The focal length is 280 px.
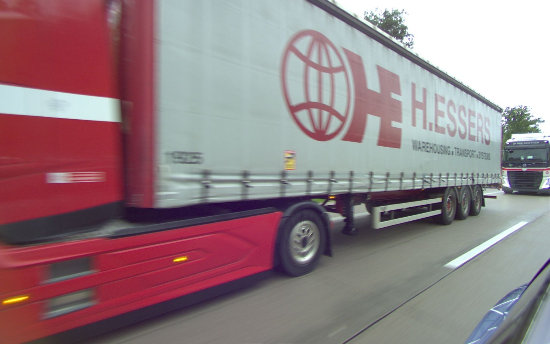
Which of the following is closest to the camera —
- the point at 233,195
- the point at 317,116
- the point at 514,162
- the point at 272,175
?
the point at 233,195

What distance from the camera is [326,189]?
425 cm

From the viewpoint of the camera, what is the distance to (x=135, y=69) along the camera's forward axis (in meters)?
2.53

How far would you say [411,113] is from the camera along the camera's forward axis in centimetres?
608

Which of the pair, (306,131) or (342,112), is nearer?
(306,131)

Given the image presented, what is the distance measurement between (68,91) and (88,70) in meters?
0.22

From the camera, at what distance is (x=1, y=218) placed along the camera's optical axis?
1.96 m

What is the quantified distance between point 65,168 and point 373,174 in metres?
4.43

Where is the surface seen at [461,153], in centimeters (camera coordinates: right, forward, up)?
(532, 798, 42)

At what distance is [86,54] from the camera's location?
2.30 metres

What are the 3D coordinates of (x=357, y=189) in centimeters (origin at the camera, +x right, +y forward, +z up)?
(144, 477, -33)

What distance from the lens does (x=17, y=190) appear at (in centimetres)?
208

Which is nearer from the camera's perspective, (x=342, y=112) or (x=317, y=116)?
(x=317, y=116)

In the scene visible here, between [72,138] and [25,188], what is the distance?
18.3 inches

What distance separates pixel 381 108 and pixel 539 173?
18.9 m

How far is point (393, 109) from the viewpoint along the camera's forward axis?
18.3ft

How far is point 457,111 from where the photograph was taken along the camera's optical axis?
7.95 meters

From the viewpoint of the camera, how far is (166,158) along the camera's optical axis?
273cm

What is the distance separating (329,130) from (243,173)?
1.69 metres

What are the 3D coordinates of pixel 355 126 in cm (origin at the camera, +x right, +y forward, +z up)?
(140, 473, 68)

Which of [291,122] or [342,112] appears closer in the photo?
[291,122]

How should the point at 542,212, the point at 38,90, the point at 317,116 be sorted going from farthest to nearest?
the point at 542,212
the point at 317,116
the point at 38,90

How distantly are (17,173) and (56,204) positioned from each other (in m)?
0.33
